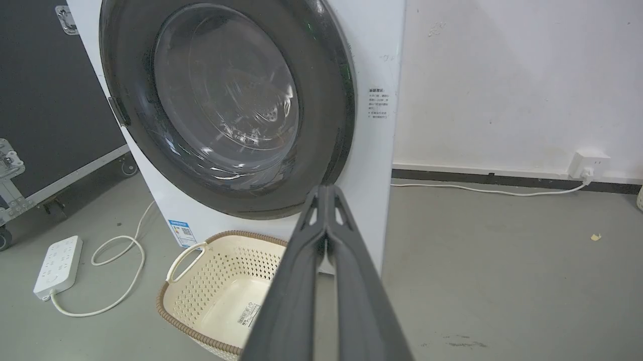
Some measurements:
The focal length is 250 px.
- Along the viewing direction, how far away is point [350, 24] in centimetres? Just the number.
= 33.2
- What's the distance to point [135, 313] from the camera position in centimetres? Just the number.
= 60.9
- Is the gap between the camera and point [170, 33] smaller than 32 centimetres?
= No.
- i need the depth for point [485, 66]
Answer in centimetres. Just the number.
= 75.7
